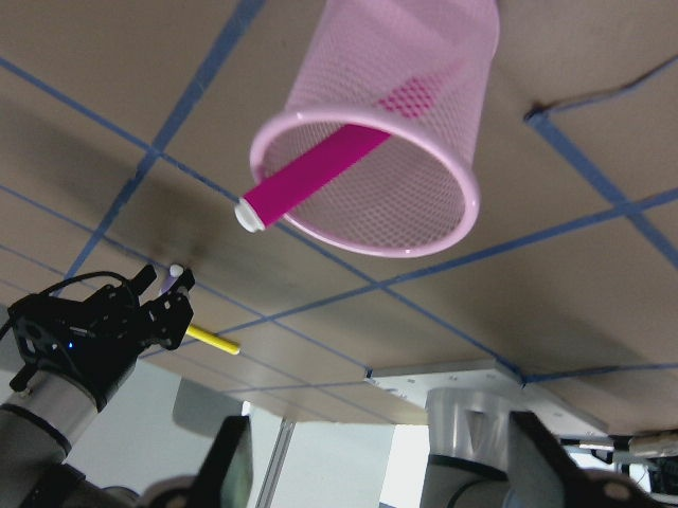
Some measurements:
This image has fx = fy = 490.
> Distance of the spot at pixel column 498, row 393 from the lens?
64.7 cm
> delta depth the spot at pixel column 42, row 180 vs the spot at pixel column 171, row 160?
9.5 cm
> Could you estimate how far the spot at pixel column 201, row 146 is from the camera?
36.1 cm
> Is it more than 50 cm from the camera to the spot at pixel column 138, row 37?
no
